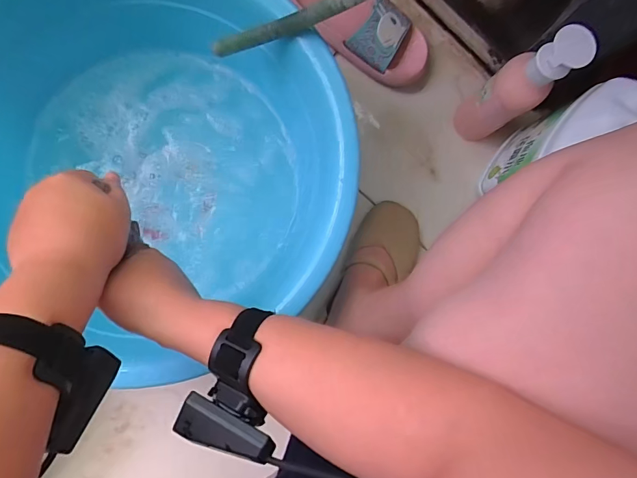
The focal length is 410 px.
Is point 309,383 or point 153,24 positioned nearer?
point 309,383

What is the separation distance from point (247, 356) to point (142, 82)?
424 millimetres

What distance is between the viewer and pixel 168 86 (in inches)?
21.55

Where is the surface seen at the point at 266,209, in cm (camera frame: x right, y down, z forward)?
(-7.0, -4.0, 55.8)

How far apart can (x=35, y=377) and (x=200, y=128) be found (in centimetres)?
39.4

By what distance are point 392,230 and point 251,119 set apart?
0.835ft

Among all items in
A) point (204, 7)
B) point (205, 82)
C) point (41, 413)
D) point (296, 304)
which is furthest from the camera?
point (205, 82)

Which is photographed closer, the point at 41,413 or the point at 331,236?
the point at 41,413

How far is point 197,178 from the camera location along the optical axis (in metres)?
0.552

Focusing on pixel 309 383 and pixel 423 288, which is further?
pixel 423 288

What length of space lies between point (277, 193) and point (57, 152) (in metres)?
0.286

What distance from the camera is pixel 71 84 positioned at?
1.718ft

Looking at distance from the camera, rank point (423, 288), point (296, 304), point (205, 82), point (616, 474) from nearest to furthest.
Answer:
1. point (616, 474)
2. point (423, 288)
3. point (296, 304)
4. point (205, 82)

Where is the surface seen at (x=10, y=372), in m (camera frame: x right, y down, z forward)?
(-0.165, 0.072, 0.220)

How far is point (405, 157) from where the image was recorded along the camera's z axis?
0.645m

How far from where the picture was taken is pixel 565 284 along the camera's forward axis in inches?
8.78

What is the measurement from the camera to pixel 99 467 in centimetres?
56.1

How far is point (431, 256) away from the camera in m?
0.349

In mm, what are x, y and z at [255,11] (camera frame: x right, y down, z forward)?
(-75, -271, 489)

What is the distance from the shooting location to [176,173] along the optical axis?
54.8 cm

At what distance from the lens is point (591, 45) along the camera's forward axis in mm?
411

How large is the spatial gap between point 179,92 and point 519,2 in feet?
1.725

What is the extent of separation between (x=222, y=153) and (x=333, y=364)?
0.379 metres
